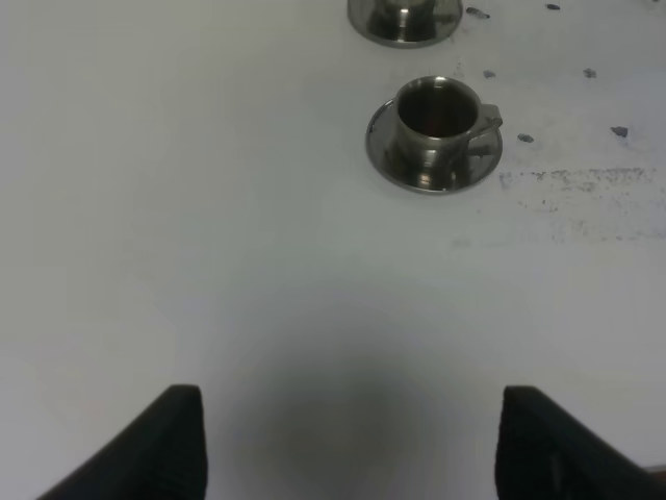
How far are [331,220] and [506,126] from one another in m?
0.153

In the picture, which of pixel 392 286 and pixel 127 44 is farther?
pixel 127 44

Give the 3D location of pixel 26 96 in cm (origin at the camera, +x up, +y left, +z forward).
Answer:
(11.9, 23.5, 48.1)

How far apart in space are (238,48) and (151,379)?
280 mm

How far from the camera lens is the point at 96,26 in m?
0.523

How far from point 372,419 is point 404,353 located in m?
0.044

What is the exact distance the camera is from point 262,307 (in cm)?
38.9

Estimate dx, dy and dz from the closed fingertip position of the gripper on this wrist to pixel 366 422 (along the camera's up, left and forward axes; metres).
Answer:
(-0.063, -0.012, 0.228)

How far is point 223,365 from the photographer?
369 millimetres

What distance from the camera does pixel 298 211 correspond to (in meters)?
0.427

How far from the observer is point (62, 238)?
41.4cm

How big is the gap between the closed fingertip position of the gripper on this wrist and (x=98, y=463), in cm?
5.0

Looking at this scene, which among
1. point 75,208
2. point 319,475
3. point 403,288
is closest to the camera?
point 319,475

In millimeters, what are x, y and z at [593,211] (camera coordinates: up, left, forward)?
(28, -171, 428)

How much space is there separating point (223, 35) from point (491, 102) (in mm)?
222

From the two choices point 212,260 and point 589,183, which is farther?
point 589,183

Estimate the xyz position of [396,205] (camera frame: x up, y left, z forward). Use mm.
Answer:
(33, -40, 430)

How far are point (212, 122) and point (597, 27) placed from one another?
0.325m

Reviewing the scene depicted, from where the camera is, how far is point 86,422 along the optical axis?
1.150 ft

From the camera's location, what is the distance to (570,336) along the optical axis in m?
0.380

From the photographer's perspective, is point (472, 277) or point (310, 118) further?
point (310, 118)

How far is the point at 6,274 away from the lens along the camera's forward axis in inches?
15.74

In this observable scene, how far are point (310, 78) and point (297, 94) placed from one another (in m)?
0.020

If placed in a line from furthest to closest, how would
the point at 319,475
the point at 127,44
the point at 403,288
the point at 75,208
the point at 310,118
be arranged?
the point at 127,44 > the point at 310,118 > the point at 75,208 > the point at 403,288 > the point at 319,475

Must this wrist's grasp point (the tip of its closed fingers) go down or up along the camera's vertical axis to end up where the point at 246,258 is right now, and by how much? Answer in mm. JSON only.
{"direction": "up", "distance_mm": 27}

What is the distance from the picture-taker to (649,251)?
412 millimetres

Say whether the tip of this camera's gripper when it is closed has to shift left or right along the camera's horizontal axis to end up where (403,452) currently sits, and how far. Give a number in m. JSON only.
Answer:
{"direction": "right", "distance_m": 0.031}
